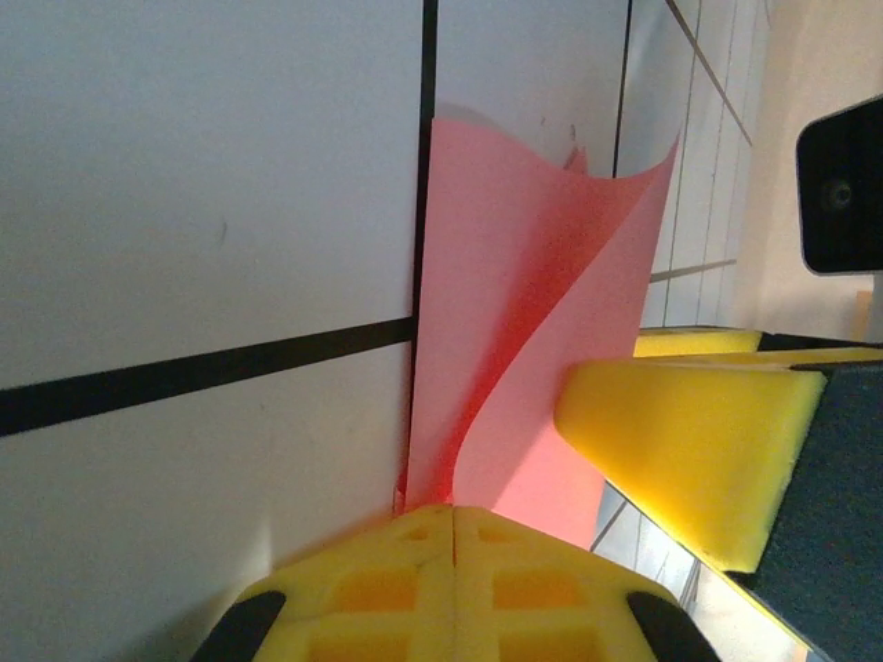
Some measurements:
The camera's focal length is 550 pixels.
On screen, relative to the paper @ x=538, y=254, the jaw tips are lower.
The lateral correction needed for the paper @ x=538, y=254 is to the right.
